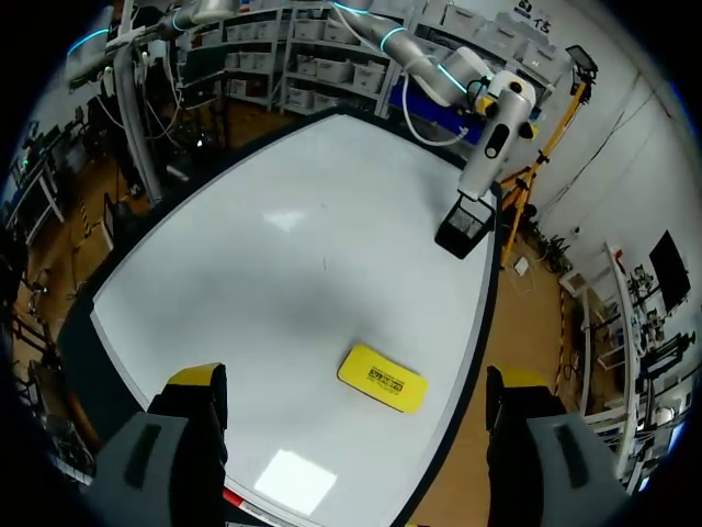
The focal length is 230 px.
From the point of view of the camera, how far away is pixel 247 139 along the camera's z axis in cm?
174.8

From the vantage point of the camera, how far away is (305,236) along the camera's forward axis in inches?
14.44

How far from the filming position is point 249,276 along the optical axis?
30.9 cm

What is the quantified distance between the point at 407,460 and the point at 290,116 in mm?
2856

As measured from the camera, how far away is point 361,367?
0.26 meters

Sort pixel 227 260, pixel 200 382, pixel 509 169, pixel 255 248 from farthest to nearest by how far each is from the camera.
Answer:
pixel 509 169 → pixel 255 248 → pixel 227 260 → pixel 200 382

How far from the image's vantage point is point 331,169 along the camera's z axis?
47.6 cm

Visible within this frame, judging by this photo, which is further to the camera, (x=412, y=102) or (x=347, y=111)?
(x=412, y=102)

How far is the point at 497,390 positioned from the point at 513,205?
217.5 cm

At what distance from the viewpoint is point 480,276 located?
409 millimetres

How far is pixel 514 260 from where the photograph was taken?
1696 mm

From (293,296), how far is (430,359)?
0.700ft

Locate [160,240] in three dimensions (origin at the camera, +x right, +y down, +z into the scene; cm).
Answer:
(-34.6, -4.9, 29.8)

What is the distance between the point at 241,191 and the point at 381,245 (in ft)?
0.94

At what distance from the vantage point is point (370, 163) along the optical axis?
0.52 m

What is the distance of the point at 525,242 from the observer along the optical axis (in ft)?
6.25

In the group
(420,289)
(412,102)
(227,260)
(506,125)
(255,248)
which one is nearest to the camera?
(506,125)

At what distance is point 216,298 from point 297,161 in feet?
1.13

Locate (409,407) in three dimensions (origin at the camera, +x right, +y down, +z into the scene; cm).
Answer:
(6.3, 16.6, 23.5)

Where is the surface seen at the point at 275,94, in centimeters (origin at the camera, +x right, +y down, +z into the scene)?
(-95.1, -204.3, 203.7)

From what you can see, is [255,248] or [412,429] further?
[255,248]

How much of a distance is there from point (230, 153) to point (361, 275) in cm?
45.0

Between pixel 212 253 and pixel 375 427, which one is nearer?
pixel 375 427
